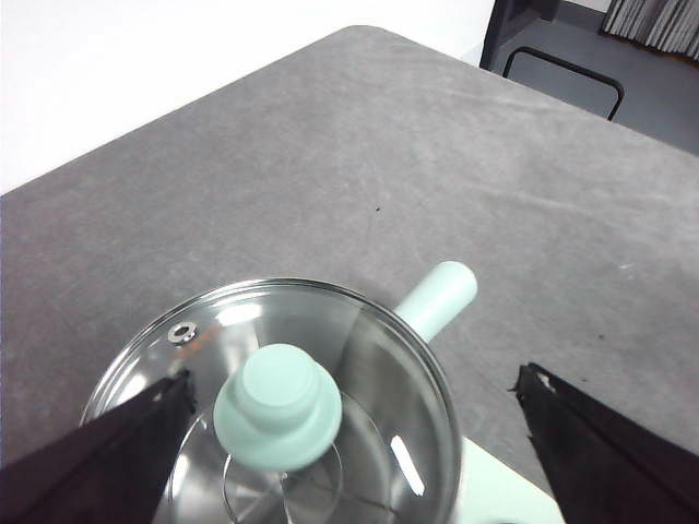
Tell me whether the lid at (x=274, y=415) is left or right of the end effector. left
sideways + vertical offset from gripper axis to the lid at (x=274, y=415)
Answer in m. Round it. left: 0.03 and down: 0.04
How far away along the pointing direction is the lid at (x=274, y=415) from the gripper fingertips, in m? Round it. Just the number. 0.04
